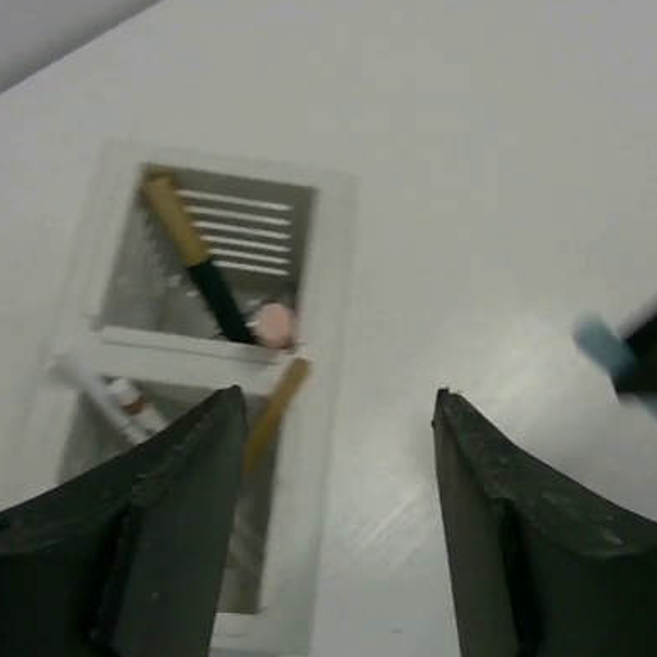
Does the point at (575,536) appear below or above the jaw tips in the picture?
Below.

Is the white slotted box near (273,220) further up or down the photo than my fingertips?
Up.

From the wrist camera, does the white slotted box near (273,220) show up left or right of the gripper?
Left.

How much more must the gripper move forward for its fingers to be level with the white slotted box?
About 15.0 cm.

